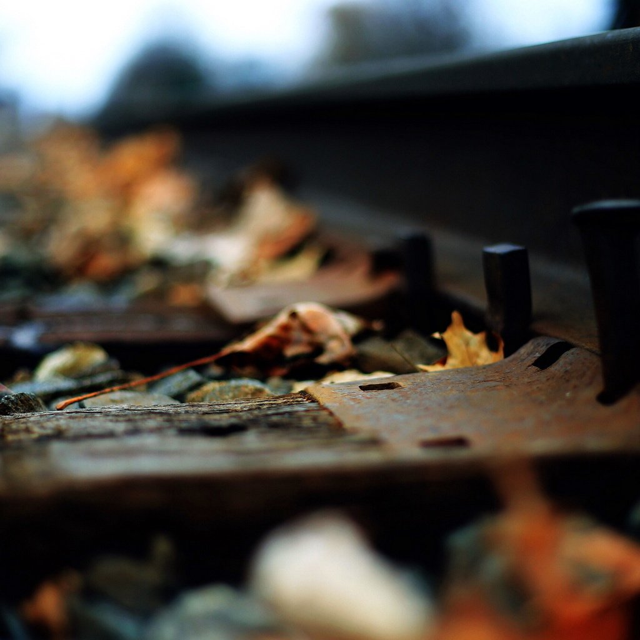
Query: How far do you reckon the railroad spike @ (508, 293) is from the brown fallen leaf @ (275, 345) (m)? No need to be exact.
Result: 0.13m.
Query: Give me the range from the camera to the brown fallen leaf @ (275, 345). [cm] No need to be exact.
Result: 63cm.
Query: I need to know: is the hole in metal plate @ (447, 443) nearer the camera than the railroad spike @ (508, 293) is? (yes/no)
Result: Yes.
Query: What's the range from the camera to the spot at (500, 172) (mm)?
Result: 742mm.
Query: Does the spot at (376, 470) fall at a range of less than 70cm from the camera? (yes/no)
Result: Yes.
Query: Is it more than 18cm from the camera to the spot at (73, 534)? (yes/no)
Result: Yes.
